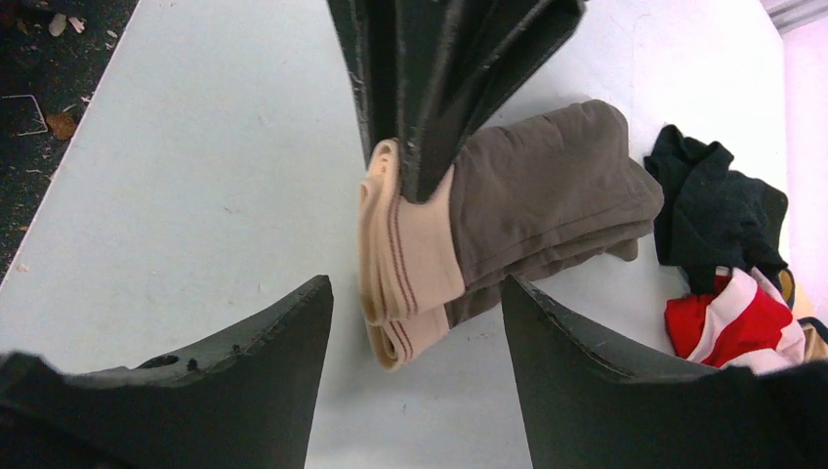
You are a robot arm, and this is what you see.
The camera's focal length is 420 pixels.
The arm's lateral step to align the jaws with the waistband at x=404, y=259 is 4 mm to the left.
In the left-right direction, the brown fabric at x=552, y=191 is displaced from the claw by 73 mm to the right.
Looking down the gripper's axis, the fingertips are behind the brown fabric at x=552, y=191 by 81 mm.
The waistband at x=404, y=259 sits 145 mm from the camera.
